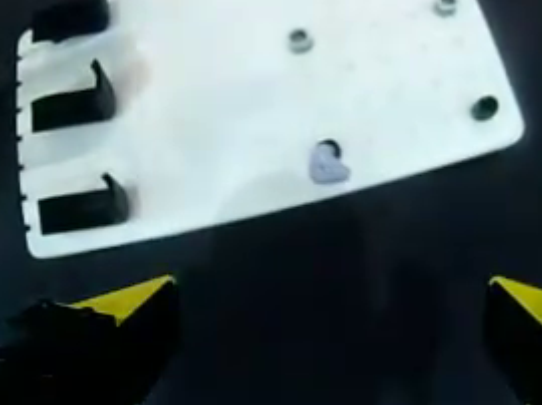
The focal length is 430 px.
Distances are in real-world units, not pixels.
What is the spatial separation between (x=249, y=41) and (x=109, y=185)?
10.6cm

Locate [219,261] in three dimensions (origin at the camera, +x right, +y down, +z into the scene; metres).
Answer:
(-0.027, 0.030, 0.216)

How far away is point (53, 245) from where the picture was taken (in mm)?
241

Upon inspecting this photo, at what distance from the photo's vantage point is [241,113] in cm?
21.4

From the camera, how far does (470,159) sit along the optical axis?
0.19 meters

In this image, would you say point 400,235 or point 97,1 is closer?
point 400,235

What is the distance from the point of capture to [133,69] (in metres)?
0.23

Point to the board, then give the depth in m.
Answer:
(219, 99), 0.217 m

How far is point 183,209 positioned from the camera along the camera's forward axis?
8.65 inches

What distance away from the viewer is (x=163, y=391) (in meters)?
0.22

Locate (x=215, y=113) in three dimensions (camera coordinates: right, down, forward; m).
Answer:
(-0.029, -0.046, 0.217)

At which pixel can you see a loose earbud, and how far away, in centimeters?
(332, 161), 20.0 centimeters

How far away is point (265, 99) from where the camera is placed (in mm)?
211

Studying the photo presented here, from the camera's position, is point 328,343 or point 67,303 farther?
point 67,303

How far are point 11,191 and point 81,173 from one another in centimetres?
7.0

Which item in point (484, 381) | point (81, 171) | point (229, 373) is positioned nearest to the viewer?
point (484, 381)

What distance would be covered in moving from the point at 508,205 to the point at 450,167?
0.04 metres

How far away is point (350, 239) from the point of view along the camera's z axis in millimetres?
202

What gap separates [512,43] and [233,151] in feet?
0.52
